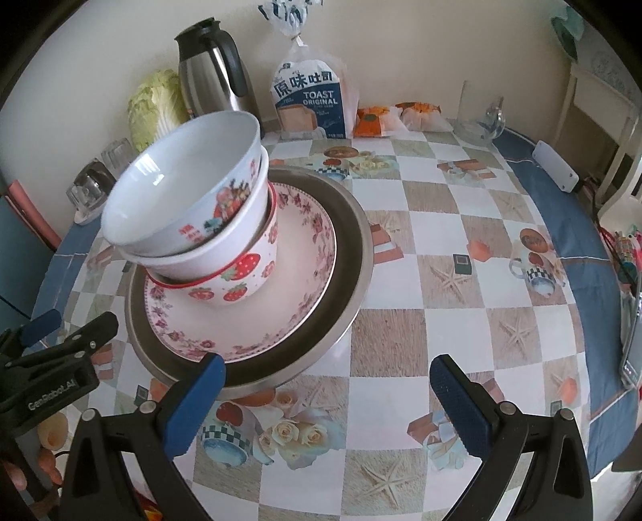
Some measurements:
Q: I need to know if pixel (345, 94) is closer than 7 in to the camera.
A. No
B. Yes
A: A
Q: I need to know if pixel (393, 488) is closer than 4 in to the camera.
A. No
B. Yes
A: A
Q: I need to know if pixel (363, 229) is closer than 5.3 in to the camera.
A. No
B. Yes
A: A
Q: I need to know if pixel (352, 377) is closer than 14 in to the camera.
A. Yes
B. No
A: A
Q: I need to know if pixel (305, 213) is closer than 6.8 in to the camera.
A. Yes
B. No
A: B
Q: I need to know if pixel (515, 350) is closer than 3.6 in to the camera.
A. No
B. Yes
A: A
